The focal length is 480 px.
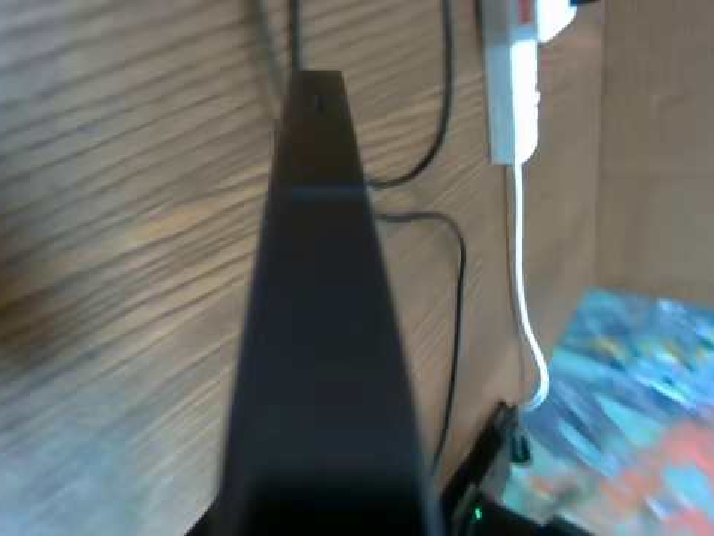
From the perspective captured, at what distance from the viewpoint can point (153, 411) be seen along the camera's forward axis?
0.676 ft

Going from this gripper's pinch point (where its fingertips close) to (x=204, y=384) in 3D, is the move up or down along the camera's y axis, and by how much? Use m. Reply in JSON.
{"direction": "down", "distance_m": 0.022}

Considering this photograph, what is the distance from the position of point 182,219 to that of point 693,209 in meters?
0.801

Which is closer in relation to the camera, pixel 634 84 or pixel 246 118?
pixel 246 118

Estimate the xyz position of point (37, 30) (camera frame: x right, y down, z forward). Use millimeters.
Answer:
(-106, -79, 151)

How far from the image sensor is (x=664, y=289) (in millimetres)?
837

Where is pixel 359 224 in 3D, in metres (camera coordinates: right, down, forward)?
(0.000, -0.007, 0.075)

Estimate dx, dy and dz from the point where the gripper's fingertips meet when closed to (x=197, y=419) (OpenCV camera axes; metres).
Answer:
(-0.068, 0.039, 0.131)

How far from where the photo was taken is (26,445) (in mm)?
164

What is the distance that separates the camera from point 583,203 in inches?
29.49

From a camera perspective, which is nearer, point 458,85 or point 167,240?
point 167,240

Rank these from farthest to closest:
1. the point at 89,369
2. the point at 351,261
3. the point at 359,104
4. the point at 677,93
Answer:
the point at 677,93 → the point at 359,104 → the point at 89,369 → the point at 351,261

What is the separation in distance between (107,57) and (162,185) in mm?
51

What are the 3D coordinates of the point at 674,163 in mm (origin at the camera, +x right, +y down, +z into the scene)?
(464, -154, 744)

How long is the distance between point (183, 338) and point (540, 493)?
1.227 meters

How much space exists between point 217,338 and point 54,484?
0.088m

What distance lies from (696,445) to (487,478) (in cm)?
66.8

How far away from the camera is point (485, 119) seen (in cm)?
43.6

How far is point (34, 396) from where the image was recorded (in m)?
0.165

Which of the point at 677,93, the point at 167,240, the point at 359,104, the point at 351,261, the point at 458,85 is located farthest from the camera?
the point at 677,93

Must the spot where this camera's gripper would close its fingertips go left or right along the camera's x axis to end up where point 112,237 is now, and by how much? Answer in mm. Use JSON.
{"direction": "left", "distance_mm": 86}

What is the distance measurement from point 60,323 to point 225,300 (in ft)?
0.250

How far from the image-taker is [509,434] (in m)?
0.555

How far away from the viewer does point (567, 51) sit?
23.57 inches

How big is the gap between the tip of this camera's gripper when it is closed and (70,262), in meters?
0.127

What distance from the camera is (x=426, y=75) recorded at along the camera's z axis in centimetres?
34.6

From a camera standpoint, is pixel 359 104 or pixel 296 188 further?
pixel 359 104
